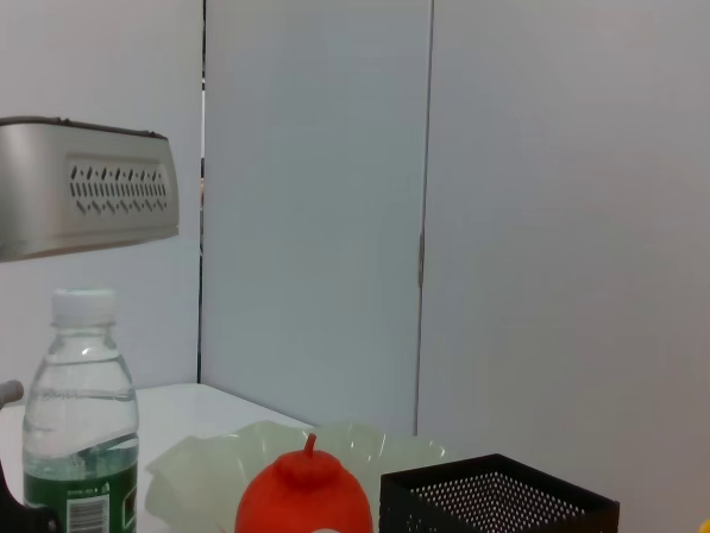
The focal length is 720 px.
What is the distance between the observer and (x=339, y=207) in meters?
0.735

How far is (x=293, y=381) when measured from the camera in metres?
0.806

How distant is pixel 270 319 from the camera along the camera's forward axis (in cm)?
83.6

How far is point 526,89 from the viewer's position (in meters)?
0.559

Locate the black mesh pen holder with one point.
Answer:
[503,510]

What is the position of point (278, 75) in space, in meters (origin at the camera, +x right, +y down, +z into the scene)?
(-0.085, -0.214, 0.807)

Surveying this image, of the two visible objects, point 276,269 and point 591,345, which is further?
point 276,269

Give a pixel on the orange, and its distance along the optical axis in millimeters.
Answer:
(307, 505), 434 millimeters

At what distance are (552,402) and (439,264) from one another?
0.503 ft

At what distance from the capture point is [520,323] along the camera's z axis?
22.41 inches

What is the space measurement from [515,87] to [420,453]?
291 mm

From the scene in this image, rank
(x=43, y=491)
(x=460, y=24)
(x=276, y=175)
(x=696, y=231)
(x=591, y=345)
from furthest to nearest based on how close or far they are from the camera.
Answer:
(x=276, y=175) → (x=460, y=24) → (x=591, y=345) → (x=696, y=231) → (x=43, y=491)

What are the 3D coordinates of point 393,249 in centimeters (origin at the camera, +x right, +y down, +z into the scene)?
(3.6, -1.6, 67.7)

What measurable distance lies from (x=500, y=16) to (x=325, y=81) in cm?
22.4

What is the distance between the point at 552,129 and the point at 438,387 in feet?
0.798

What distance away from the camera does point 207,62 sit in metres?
0.924

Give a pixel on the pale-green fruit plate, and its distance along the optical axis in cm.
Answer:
(195, 475), 50.1 cm

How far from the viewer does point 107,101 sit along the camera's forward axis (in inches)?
33.65

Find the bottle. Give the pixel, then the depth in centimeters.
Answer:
[82, 431], 37.9 centimeters

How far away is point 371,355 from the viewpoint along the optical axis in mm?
706
